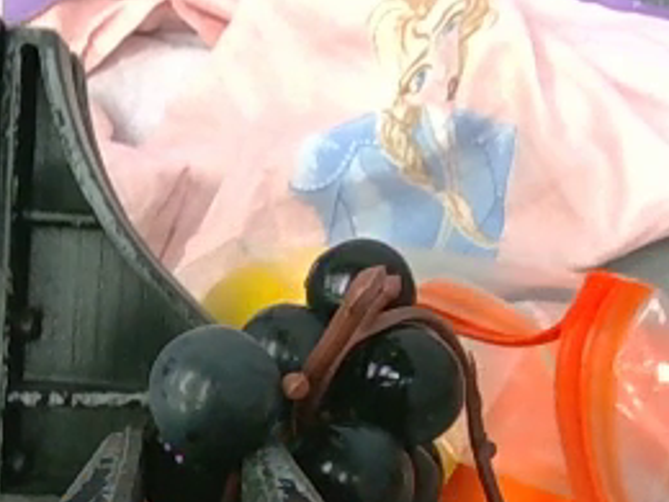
Tell me the distance from the viewpoint to point (310, 232). Answer in cm. Number only.

39.0

What's farther from the viewpoint: point (304, 487) or point (585, 160)?

point (585, 160)

If you measured from the camera, would point (42, 320) or point (168, 251) be closer?

point (42, 320)

depth of point (1, 209)
Answer in cm. Number only.

19.2

Work out how far point (37, 348) is from the camera's viewpoint. Answer in cm. Number only.

20.2

I'd like to know the distance between point (304, 487) and point (37, 348). Answer in cm. Number only.

10.3

Please compute the straight-line distance between point (1, 209) and point (585, 160). Answer in cm. Number only.

22.1

